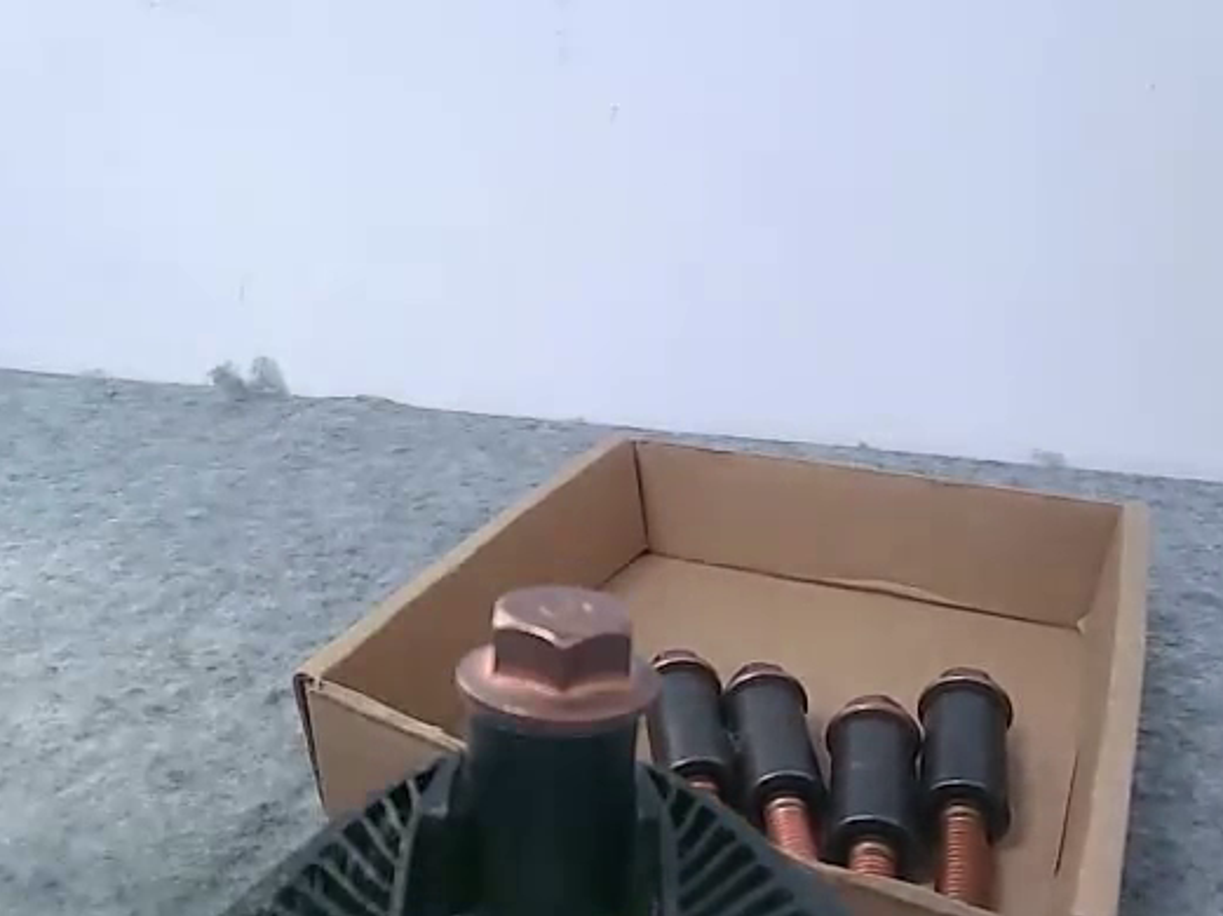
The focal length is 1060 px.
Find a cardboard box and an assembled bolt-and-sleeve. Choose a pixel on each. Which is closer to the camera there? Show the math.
Cardboard box: pixel (886, 536), depth ≈ 30.8 cm
Assembled bolt-and-sleeve: pixel (550, 703), depth ≈ 10.5 cm
Compare the depths: 10.5 < 30.8
Answer: assembled bolt-and-sleeve
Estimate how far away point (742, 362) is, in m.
0.428
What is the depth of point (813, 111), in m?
0.376
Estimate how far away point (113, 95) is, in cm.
47.7
